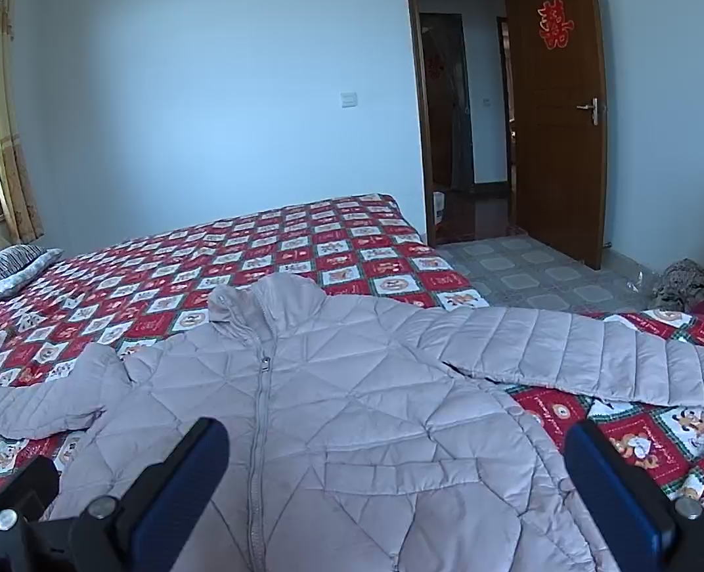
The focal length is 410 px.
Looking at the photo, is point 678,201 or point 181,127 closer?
point 678,201

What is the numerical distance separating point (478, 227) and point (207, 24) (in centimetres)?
249.7

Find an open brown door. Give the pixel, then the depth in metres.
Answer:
[561,102], 1.976 metres

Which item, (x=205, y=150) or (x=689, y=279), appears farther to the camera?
(x=205, y=150)

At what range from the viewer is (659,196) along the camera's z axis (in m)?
1.50

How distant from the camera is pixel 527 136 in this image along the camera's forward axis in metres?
2.48

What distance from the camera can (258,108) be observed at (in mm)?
2215

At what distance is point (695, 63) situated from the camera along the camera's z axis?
103.1 centimetres

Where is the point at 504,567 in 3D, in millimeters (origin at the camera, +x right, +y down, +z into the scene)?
(90, 175, 192)

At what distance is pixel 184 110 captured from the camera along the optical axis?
2.15 metres

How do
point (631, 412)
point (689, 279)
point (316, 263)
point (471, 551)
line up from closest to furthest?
point (471, 551)
point (631, 412)
point (316, 263)
point (689, 279)

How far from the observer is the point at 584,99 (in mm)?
1764

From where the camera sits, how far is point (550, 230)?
2.46 m

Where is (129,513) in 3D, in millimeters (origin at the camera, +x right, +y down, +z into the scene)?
(-49, 47, 66)

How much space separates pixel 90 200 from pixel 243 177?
109.4 centimetres

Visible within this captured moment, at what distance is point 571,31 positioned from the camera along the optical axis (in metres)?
1.66

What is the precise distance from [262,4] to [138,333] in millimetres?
2201

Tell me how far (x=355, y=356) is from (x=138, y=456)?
279 millimetres
